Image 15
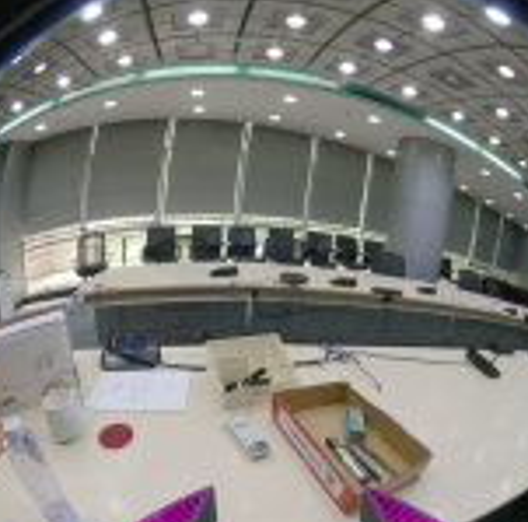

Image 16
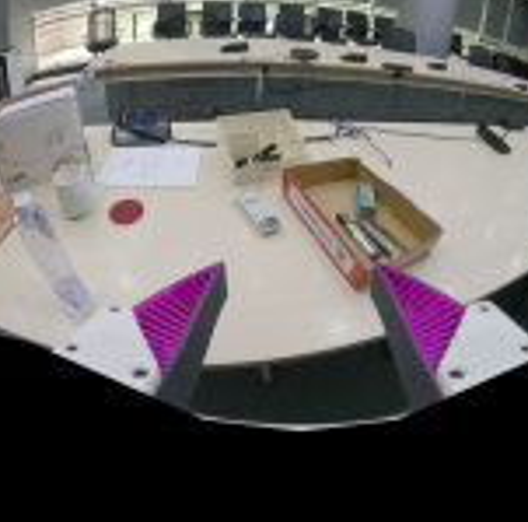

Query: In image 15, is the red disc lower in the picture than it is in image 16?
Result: yes
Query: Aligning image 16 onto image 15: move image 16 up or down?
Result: down
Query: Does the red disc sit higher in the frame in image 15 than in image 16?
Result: no
